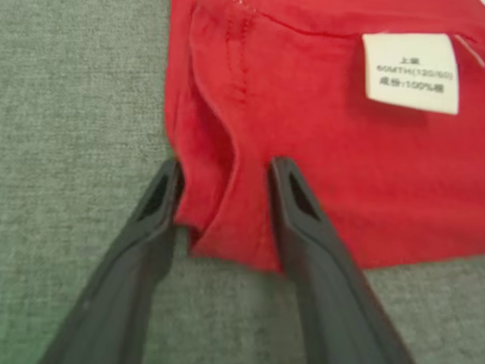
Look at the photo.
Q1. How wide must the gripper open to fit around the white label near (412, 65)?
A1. Approximately 2.7 cm

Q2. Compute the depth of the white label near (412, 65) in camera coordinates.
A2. Approximately 10.8 cm

